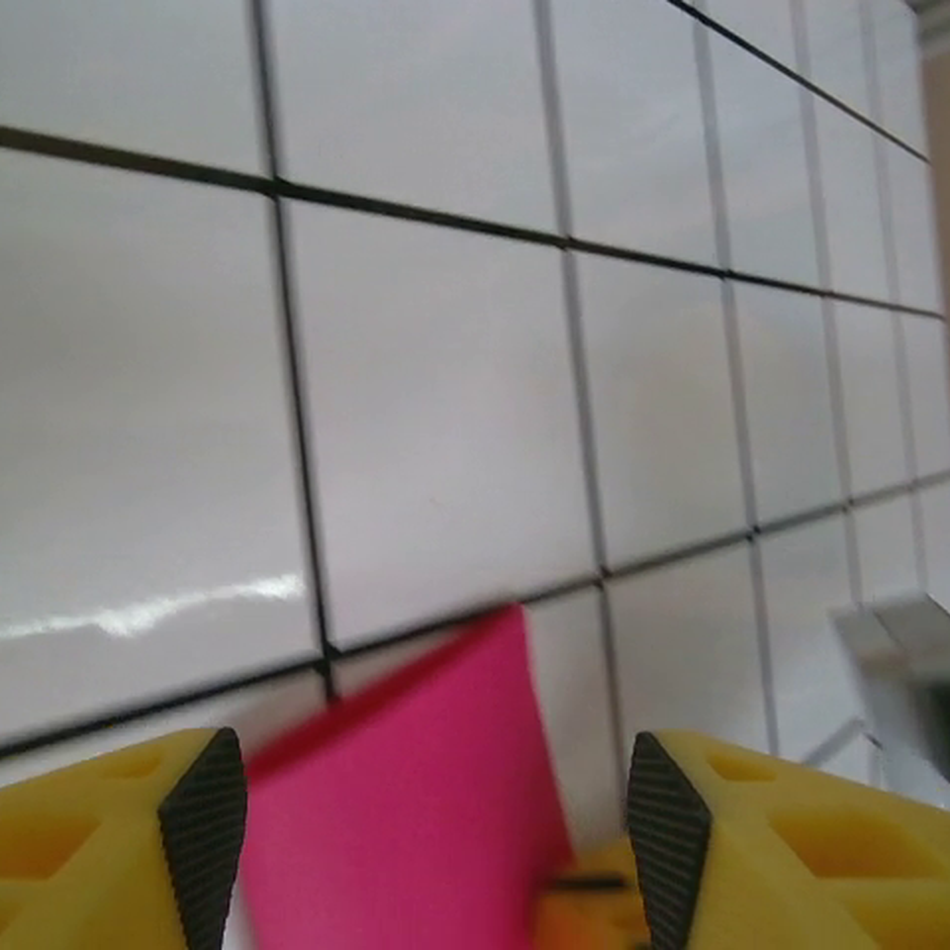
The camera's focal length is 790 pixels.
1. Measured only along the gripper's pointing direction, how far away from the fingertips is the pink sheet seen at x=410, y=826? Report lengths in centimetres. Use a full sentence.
In the gripper's forward direction, the gap from the tips to the pink sheet seen at x=410, y=826 measures 5.4 cm.
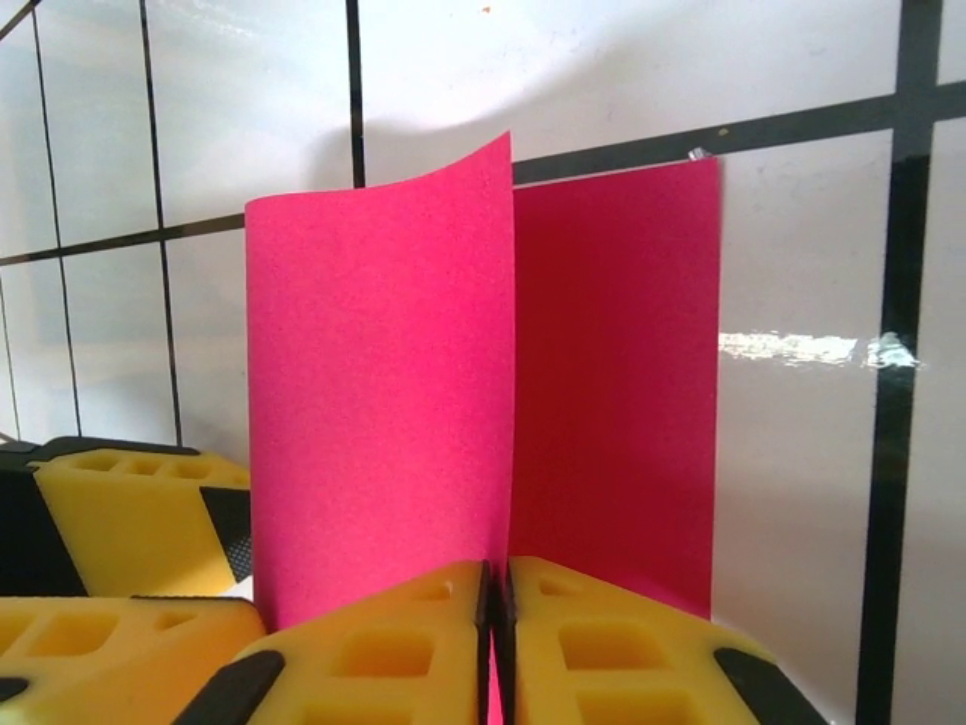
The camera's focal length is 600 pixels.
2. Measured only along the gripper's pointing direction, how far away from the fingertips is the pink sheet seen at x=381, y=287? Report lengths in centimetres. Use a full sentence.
In the gripper's forward direction, the gap from the tips to the pink sheet seen at x=381, y=287 measures 3.6 cm.
